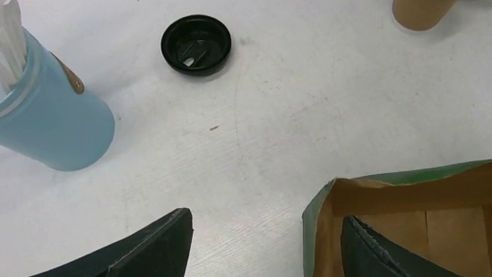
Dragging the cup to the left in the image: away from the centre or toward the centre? away from the centre
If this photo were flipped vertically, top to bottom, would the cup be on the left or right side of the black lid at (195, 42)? left
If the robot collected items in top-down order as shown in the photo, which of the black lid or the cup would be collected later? the cup
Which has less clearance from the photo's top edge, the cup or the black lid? the black lid
